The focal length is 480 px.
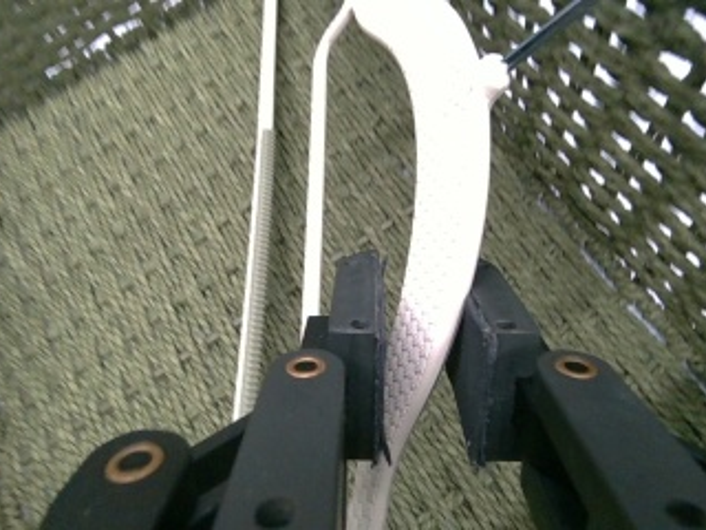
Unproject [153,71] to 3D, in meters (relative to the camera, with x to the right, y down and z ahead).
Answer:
(-0.107, -0.104, 0.259)

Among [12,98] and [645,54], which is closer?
[645,54]

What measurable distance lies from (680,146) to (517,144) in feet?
0.255

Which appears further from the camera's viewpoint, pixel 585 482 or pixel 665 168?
pixel 665 168

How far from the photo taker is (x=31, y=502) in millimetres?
194

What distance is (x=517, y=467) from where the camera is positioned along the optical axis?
0.165 meters

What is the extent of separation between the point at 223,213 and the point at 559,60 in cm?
15.1

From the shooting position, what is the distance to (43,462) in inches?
7.81

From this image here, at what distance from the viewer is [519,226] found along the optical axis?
196 millimetres

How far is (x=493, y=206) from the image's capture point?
7.93 inches

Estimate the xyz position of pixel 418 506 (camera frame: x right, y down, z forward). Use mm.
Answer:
(23, 85, 168)

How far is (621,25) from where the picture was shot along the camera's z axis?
0.113 meters

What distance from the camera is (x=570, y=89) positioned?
14.4 centimetres

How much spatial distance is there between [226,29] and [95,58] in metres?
0.075

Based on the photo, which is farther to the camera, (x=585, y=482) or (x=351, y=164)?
(x=351, y=164)

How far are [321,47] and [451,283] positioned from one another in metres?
0.197

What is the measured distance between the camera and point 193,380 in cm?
19.8
